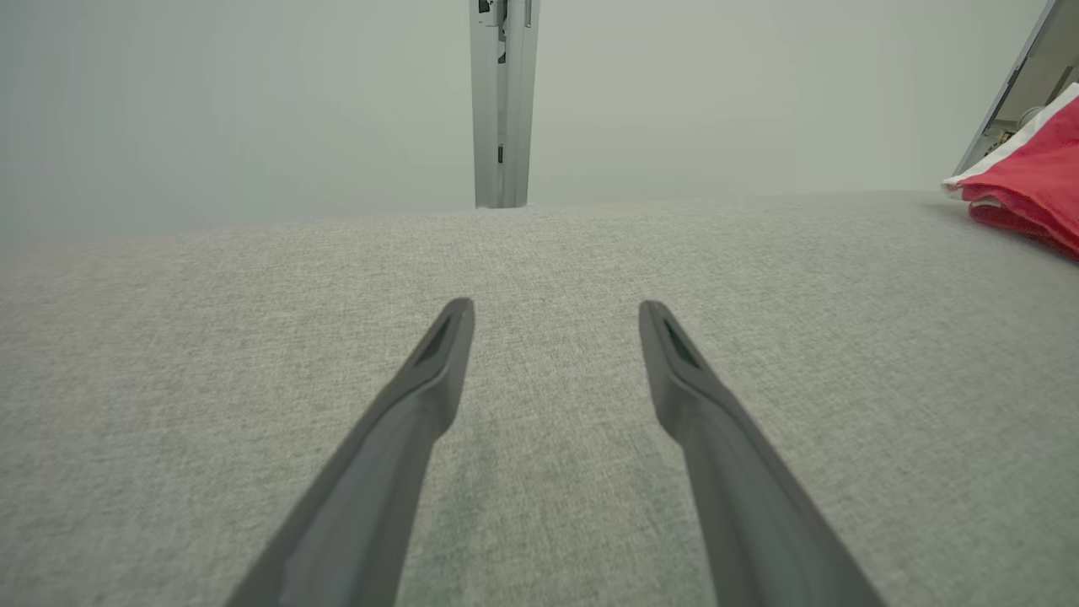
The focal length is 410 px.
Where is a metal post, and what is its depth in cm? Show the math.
Pixel: (503, 101)
Opposite edges: (472, 104), (533, 104)
Span in pixels = 533 - 472 = 61 px
Actual span ≈ 7.8 cm
Distance from the camera = focal length * actual span / span in pixels = 410 * 7.8 / 61 = 52.4 cm
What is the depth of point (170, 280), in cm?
18.0
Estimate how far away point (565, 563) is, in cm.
9.6
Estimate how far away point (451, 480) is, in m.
0.111
